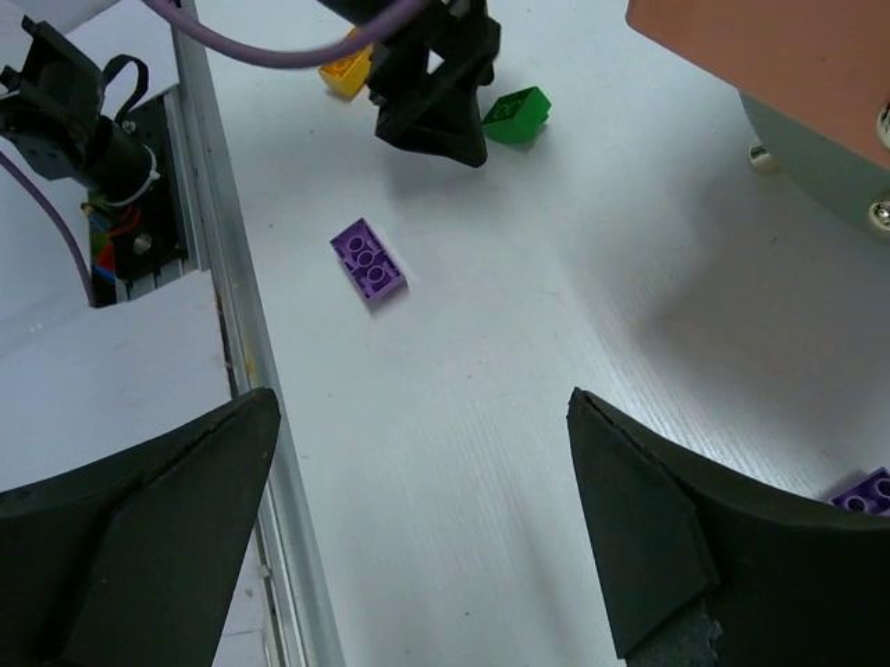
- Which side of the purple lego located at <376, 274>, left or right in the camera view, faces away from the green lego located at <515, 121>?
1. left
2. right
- 1
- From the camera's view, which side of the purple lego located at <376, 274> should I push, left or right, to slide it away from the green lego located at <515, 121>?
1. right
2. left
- 1
